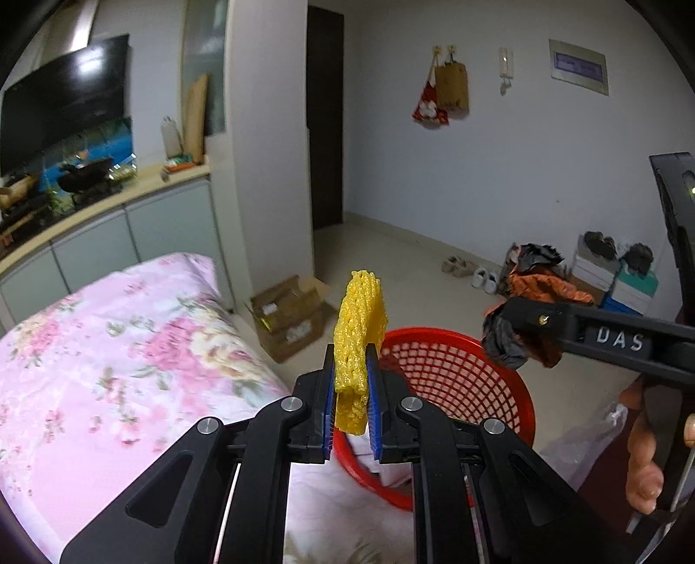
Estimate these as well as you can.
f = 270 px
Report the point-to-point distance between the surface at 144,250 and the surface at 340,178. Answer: Around 179.7 cm.
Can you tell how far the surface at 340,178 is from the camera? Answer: Around 224.8 cm.
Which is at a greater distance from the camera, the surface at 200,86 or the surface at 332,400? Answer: The surface at 200,86.
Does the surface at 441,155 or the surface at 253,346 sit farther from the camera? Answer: The surface at 441,155.
